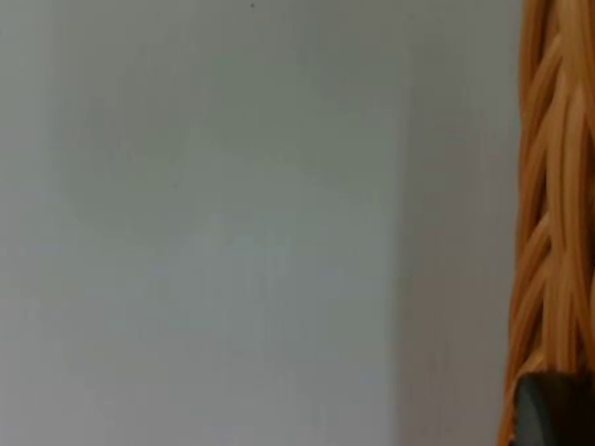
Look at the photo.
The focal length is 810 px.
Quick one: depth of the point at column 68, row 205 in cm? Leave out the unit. 18.6
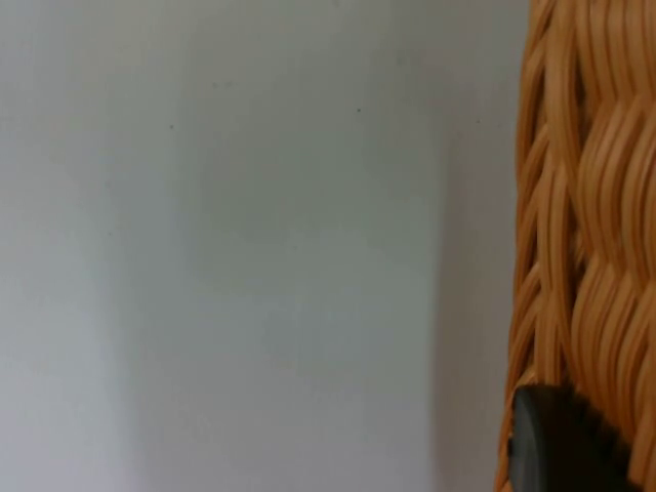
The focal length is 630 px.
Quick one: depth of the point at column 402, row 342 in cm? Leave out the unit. 23.0
